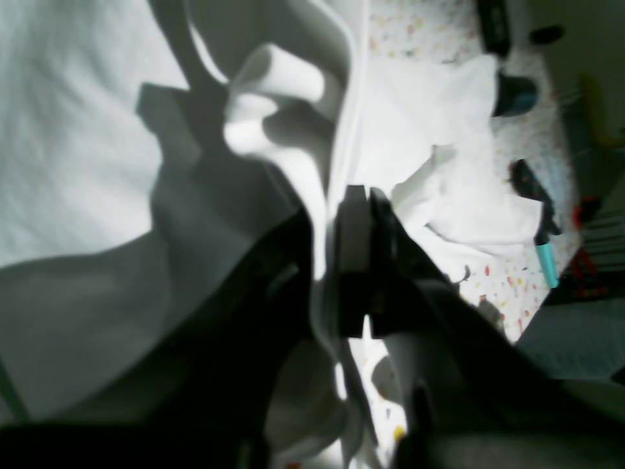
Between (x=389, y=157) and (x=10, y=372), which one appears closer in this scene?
(x=10, y=372)

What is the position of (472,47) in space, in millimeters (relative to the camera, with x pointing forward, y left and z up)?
(472, -223, 258)

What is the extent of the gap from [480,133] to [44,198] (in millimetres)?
400

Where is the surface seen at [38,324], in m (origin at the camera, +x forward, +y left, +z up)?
(0.137, 0.100, -0.033)

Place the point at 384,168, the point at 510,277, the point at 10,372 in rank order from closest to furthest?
the point at 10,372, the point at 384,168, the point at 510,277

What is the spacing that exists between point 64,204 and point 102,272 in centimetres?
2.9

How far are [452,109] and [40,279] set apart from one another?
36.3 cm

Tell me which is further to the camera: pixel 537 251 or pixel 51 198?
pixel 537 251

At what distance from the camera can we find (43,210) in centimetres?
14.0

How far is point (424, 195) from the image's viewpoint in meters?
0.281

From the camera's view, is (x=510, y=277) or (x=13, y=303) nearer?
(x=13, y=303)

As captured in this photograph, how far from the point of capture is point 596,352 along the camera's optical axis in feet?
1.870

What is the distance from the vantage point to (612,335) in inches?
22.04

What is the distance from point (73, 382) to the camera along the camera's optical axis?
0.139 meters

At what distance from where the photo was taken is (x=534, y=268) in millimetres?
475

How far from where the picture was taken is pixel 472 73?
1.220 feet

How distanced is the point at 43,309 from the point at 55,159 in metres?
0.057

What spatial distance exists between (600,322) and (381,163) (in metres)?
0.587

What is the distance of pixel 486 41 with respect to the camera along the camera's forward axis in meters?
0.501

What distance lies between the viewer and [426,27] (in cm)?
40.3

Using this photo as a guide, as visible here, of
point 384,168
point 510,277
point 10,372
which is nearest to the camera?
point 10,372

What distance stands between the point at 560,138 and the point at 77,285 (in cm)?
79.2

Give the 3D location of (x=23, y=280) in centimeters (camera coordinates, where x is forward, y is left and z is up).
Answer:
(13.7, 10.5, -1.7)
